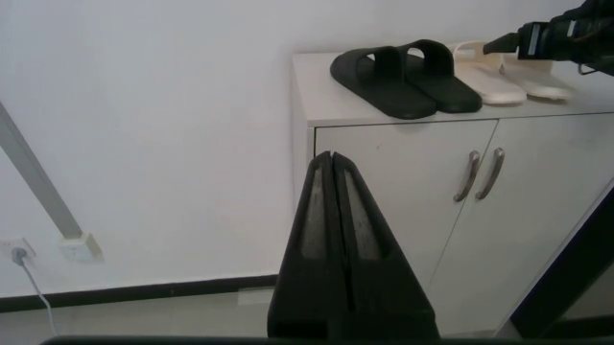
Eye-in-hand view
Prompt: At what distance from the camera does point (x=201, y=270) appear? Answer in metres. A rough figure will do.
Response: 1.01 m

Prompt: Please tell me whether point (x=483, y=244) or point (x=605, y=157) is farther from the camera.
Response: point (x=483, y=244)

Prompt: Tell me how far into the scene point (x=221, y=126) sits, measured from the camera. Answer in metres. A rough figure will do.
Response: 0.72 m

Prompt: Tell me the distance from the camera to point (x=540, y=202). Answer in metres. A rough figure will do.
Response: 0.57 m

Prompt: What's the length of the vector from point (x=536, y=72) to point (x=605, y=157)? Answer in metres. A rough figure will do.
Response: 0.19 m

Prompt: What distance separates point (x=536, y=72) from the camera? Answer in metres. A rough figure will do.
Response: 0.51 m

Prompt: how far away is point (x=33, y=42) from the camera in this shot
Answer in metres. A rough figure will do.
Response: 0.58 m

